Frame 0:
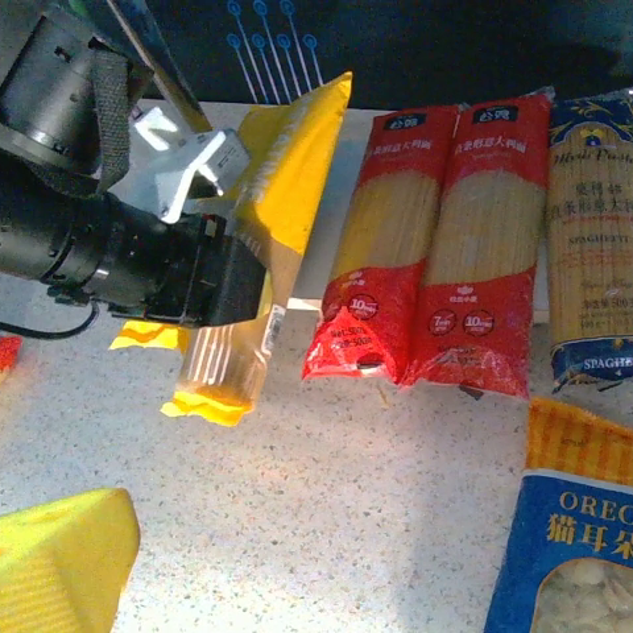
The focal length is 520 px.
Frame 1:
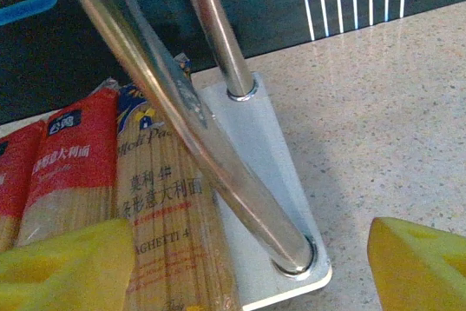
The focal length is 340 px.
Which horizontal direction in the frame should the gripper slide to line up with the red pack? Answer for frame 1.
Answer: left
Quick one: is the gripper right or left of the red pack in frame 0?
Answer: left
